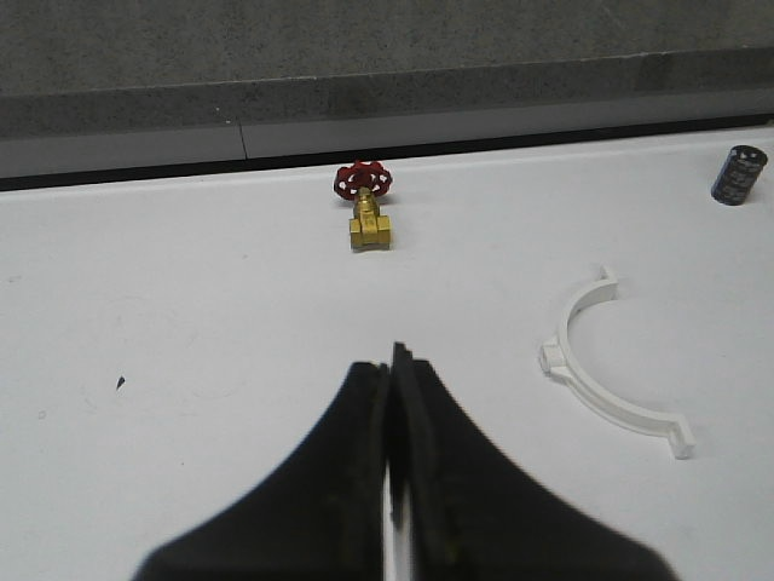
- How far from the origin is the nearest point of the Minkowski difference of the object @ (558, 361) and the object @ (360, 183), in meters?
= 0.149
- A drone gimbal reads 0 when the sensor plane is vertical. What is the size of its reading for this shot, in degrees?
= 49
